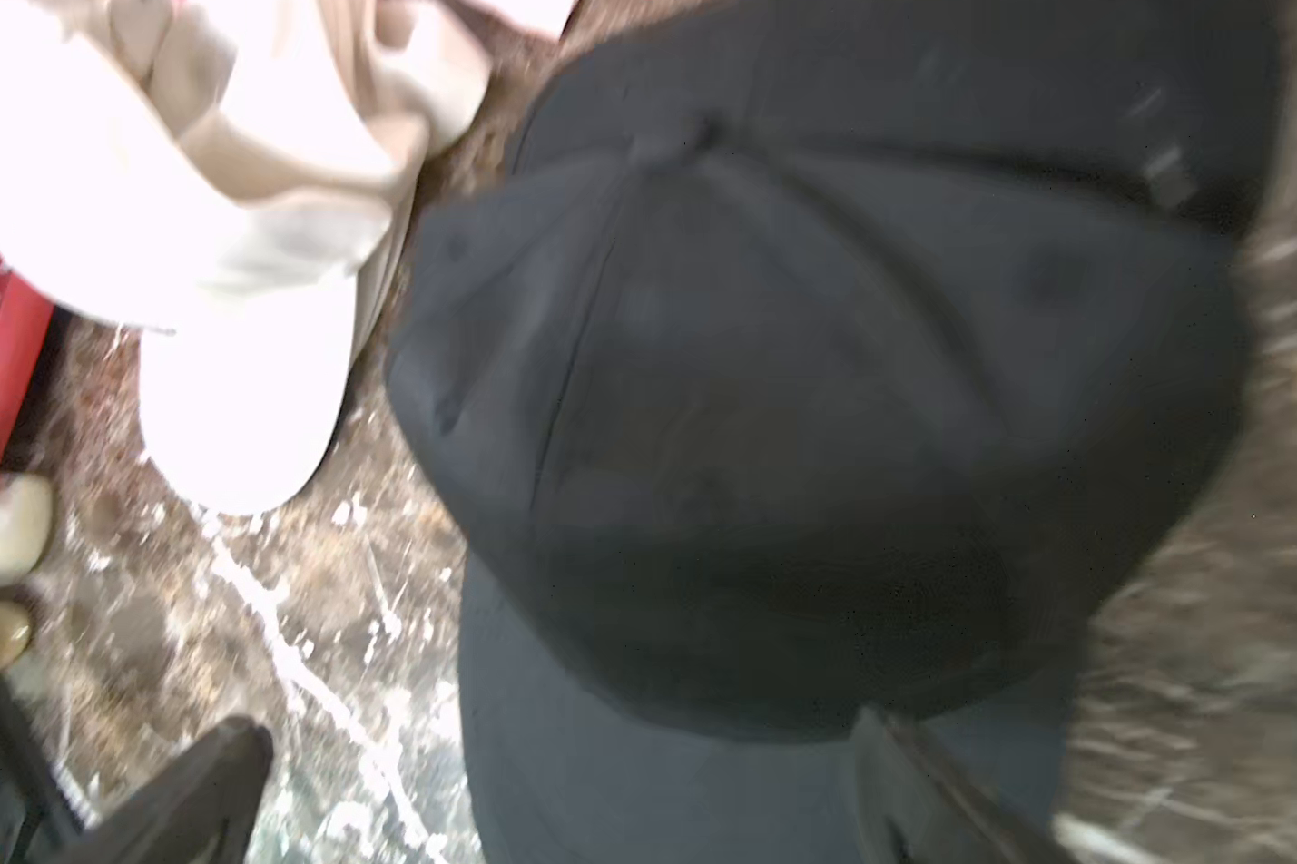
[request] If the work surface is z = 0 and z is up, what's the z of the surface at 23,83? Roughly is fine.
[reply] 5 in
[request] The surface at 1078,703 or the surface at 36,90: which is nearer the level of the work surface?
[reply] the surface at 1078,703
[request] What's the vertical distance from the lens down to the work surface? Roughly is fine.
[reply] 8 in
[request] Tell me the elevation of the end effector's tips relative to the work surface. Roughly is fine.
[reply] 4 in
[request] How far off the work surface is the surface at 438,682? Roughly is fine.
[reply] 0 in
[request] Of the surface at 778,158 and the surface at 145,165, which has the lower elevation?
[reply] the surface at 778,158
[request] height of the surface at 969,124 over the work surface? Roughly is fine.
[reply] 3 in
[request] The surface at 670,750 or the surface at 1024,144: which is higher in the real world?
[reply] the surface at 1024,144
